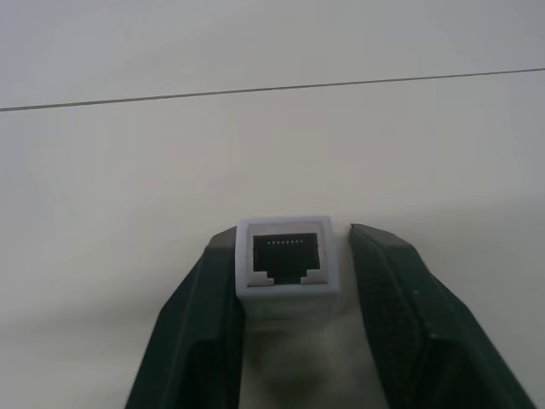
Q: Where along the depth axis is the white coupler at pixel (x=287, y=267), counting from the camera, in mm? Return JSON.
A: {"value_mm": 76}
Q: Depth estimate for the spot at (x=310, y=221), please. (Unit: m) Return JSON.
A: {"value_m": 0.081}
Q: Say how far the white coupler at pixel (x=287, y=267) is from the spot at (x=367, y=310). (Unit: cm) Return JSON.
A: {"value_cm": 3.2}
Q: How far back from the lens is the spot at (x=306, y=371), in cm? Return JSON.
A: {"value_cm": 8.9}
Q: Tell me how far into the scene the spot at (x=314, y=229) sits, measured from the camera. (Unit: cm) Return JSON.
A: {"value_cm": 7.9}
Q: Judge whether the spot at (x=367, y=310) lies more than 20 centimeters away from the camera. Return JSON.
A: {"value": false}
